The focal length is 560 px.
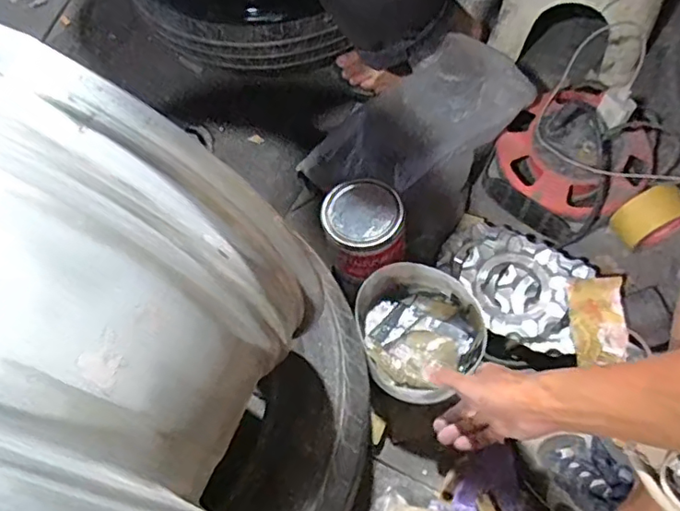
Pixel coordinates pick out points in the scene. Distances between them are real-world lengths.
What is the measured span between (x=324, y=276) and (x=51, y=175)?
0.374 meters

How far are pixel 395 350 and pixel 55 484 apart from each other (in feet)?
1.597

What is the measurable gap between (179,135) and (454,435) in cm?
44.6

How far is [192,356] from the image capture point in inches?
14.00

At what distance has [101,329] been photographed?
1.013 ft

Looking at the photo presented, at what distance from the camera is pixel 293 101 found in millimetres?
957

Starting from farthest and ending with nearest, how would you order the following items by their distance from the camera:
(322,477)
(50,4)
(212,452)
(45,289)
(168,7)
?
(50,4) > (168,7) > (322,477) > (212,452) > (45,289)

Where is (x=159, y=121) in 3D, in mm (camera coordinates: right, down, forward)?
(-101, -75, 317)

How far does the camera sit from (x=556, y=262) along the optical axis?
739 mm

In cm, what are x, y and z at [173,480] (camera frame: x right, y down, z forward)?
(-10.9, 14.7, 36.8)

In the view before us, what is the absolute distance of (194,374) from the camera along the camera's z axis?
36.1cm

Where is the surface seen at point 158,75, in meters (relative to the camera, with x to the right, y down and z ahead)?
(-0.325, -0.322, 1.007)

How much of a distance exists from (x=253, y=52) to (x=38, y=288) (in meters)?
0.701

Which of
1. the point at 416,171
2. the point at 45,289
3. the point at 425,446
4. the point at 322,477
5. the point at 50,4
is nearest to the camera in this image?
the point at 45,289

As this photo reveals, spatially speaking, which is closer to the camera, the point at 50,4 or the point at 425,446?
the point at 425,446

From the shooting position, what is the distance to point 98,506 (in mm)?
285

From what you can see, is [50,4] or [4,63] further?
[50,4]

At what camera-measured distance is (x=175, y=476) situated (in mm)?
368

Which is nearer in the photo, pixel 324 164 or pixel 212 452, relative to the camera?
pixel 212 452

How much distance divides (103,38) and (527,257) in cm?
86.4

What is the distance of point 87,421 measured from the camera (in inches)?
11.91

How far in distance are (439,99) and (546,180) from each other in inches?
7.51

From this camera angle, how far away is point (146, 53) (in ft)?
3.380
